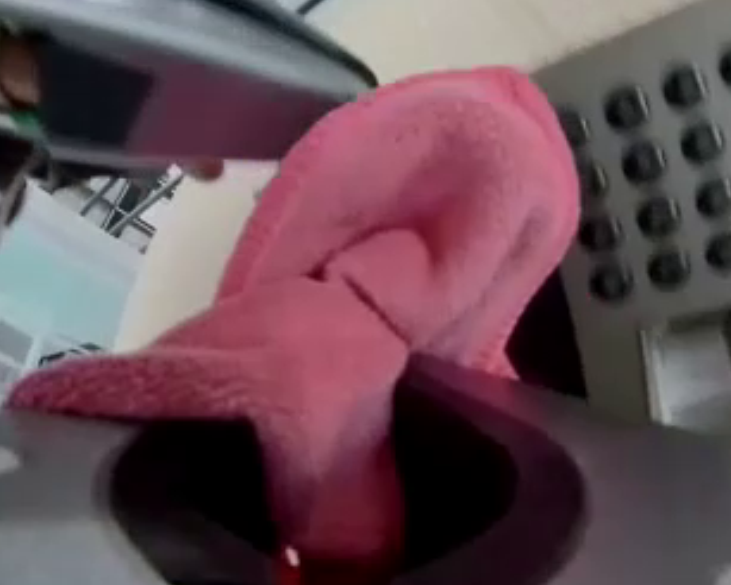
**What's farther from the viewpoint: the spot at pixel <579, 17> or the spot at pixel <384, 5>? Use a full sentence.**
Out of the spot at pixel <579, 17> and the spot at pixel <384, 5>, the one further from the camera is the spot at pixel <384, 5>.

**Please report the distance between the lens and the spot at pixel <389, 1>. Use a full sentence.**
The camera is separated from the spot at pixel <389, 1> by 45.2 centimetres.

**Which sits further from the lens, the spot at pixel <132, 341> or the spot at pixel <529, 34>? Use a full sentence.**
Of the spot at pixel <529, 34> and the spot at pixel <132, 341>, the one farther from the camera is the spot at pixel <132, 341>.

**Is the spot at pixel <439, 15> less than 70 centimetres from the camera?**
Yes.

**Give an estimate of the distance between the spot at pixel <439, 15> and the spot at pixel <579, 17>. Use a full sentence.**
The direct distance between the spot at pixel <439, 15> and the spot at pixel <579, 17> works out to 19.9 centimetres.

